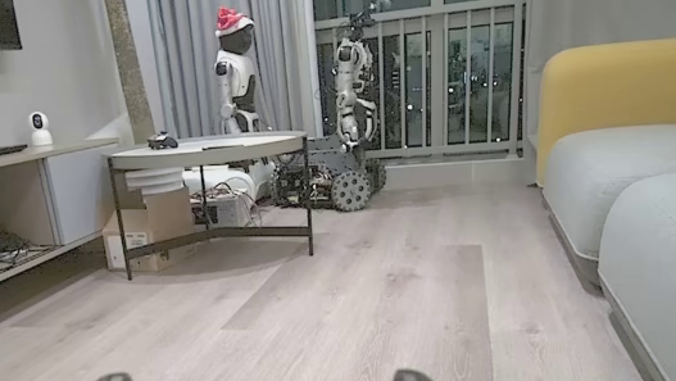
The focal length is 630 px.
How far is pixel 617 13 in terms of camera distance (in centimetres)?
339.0

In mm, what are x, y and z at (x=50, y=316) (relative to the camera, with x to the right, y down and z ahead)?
(-935, 406, 1981)

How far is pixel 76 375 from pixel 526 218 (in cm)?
195.0

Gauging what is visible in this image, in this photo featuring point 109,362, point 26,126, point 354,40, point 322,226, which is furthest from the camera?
point 354,40

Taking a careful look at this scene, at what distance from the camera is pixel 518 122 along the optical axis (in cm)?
387.0

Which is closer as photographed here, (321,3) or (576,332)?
(576,332)

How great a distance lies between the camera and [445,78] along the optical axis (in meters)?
3.981

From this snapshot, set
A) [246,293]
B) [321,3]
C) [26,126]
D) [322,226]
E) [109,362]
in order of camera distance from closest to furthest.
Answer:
[109,362], [246,293], [26,126], [322,226], [321,3]

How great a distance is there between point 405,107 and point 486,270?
6.790ft

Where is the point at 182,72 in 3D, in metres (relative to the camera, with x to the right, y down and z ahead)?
(-0.891, -0.668, 3.764)

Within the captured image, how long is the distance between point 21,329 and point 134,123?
4.518ft

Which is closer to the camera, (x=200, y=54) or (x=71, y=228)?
(x=71, y=228)

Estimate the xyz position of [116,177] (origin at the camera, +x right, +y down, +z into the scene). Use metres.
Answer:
(-0.842, -0.049, 2.411)

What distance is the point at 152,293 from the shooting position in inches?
84.36

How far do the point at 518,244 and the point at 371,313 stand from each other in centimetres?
84.1

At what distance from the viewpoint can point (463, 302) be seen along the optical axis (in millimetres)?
1855

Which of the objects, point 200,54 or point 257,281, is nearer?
point 257,281

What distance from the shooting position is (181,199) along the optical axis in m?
2.585

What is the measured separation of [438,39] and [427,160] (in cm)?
69.1

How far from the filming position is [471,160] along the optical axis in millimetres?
3872

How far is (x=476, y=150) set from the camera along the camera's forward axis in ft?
13.014

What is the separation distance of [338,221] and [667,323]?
2.006m

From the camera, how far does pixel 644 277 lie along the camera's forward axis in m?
1.291
